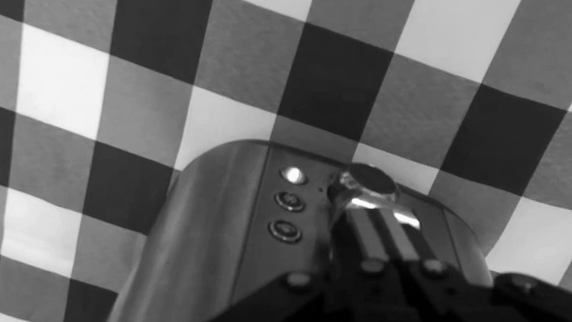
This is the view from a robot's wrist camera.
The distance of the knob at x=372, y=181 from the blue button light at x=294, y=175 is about 3.2cm.
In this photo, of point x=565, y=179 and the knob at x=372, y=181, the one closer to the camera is the knob at x=372, y=181.
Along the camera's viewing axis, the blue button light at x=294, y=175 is 20.7cm out.
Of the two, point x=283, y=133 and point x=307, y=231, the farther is point x=283, y=133.
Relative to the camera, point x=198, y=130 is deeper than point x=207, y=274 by 9.5cm.
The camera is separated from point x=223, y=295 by 14.2cm.
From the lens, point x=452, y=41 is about 22.0cm away.
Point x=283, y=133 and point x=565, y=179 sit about 13.1cm from each other.
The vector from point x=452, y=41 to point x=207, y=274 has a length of 14.3cm.
